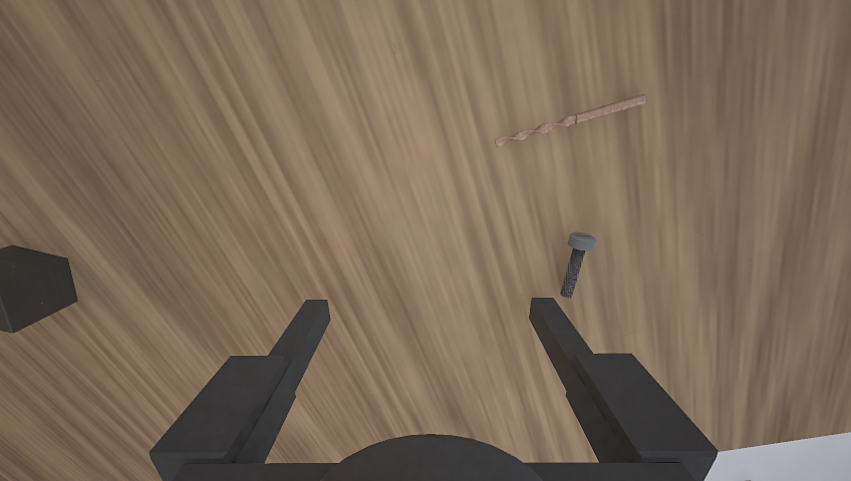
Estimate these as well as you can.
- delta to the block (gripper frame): 208 millimetres left / 13 millimetres up / 1 millimetre back
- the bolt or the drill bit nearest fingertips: The bolt
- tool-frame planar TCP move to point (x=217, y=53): 91 millimetres left / 120 millimetres up
